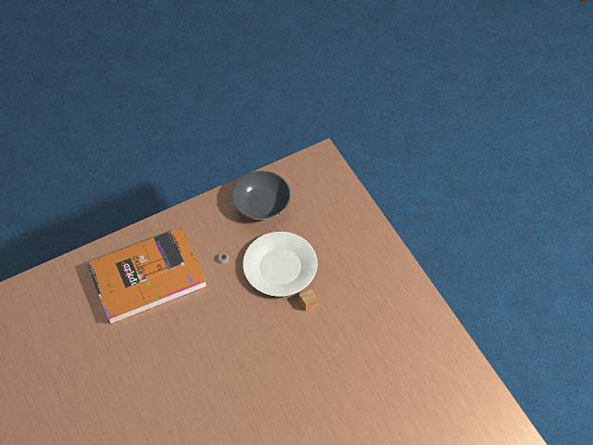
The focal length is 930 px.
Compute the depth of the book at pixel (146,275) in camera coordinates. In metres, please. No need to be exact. 1.9 m
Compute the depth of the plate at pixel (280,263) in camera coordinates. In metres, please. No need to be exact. 2.0 m
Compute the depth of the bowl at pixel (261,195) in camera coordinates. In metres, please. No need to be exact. 2.1 m
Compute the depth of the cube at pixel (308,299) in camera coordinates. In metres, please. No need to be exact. 1.9 m
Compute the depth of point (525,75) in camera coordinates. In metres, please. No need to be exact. 3.1 m
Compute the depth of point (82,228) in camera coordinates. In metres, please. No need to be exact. 2.7 m
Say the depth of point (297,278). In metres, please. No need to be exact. 1.9 m
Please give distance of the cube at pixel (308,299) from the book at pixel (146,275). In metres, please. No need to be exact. 0.3 m
